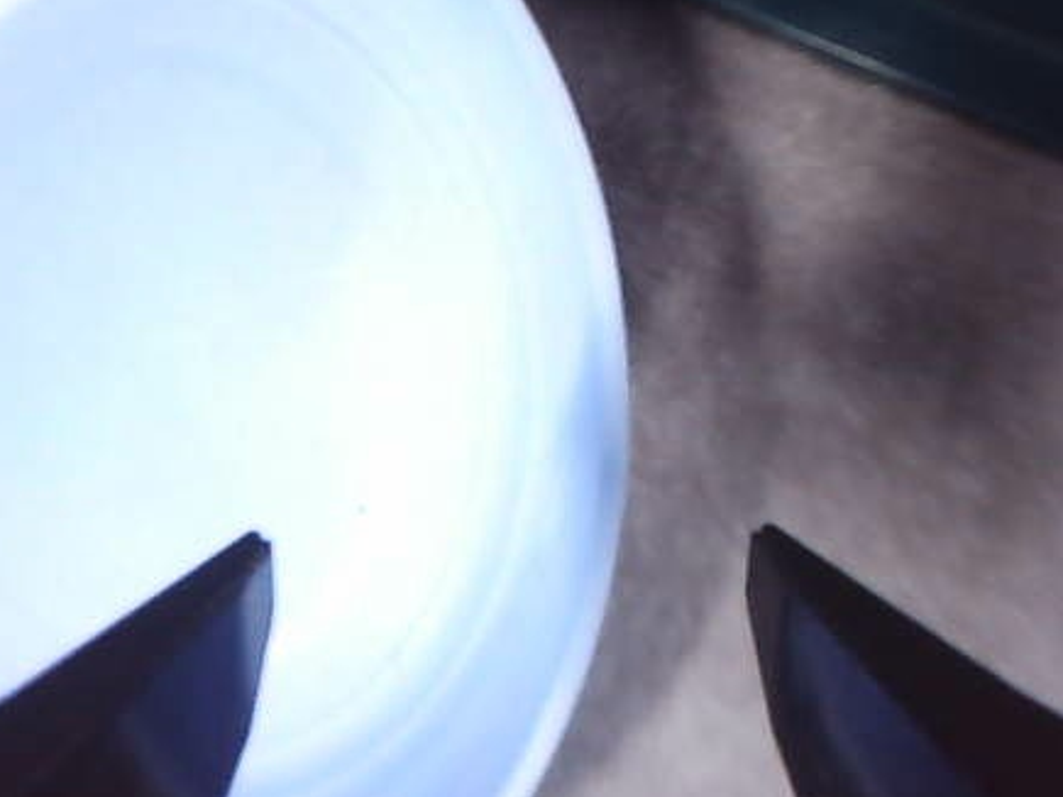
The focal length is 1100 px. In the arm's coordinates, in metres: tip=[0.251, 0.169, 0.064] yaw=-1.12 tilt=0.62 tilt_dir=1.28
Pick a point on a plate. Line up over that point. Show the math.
Plate: at (142, 206)
Where the gripper would land: (603, 529)
Error right in the image: about -0.088 m
Error up in the image: about 0.047 m
Image right, in the arm's axes = (cos(yaw), sin(yaw)) = (cos(-1.12), sin(-1.12)) = (0.436, -0.900)
Image up, in the arm's axes = (-sin(yaw), cos(yaw)) = (0.900, 0.436)
Move = error right * image right + error up * image up = -0.088 * (0.436, -0.900) + 0.047 * (0.900, 0.436) = (0.004, 0.100) m
Target = tip + move = (0.251, 0.169) + (0.004, 0.100) = (0.255, 0.269) m
Length of the move = sqrt(0.004^2 + 0.100^2) = 0.100 m
Lined up already (within 0.02 m)? 0.100 >= 0.02, so no
